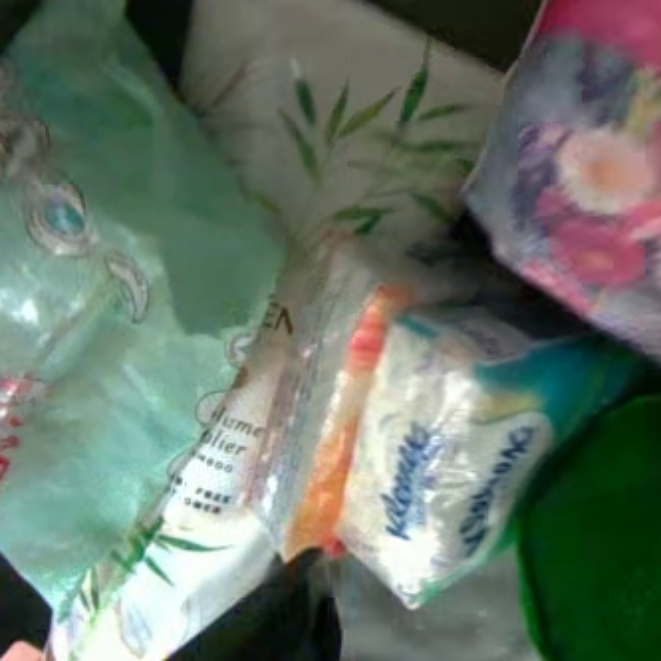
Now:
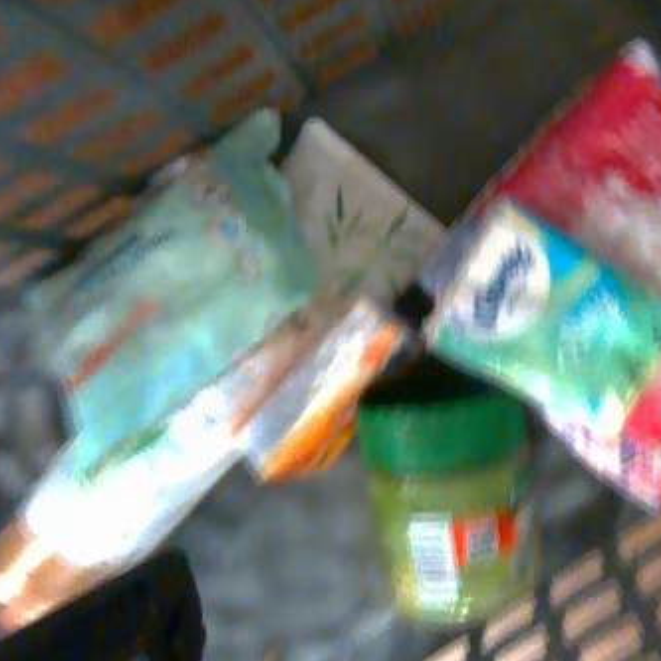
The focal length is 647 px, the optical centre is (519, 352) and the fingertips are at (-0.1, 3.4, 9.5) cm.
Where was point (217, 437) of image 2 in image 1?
[238, 516]
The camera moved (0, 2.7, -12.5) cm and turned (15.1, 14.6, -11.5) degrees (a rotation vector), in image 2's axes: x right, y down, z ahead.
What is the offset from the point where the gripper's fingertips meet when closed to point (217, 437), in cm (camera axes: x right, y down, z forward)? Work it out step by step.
Same point in image 1: (238, 516)
Lens distortion: small
Corrected for the turn = (238, 516) rotated by (-15.1, -14.6, 11.5) degrees = (-94, 666)
Parallax in x = -94 − 217 = -311 px
Pixels from centre = -94 − 519 = -613 px
Depth = (focal length × move right − pixels from centre × move ahead) ÷ parallax = (647 × 0 − (-613) × (-12.5)) ÷ (-311) = (0 − 7662.5) ÷ (-311) = -7662.5 ÷ (-311) = 24.6 cm
Right of the camera = (x − centre x) × depth ÷ focal length = (217 − 519) × 24.6 ÷ 647 = -11.5 cm
Down from the camera = (y − centre y) × depth ÷ focal length = (437 − 352) × 24.6 ÷ 647 = 3.2 cm
Offset = (right, down, depth) − fingertips = (-11.5, 3.2, 24.6) − (-0.1, 3.4, 9.5) = (-11.4, -0.2, 15.1) cm
Would the fingertips close on that exact spot? no
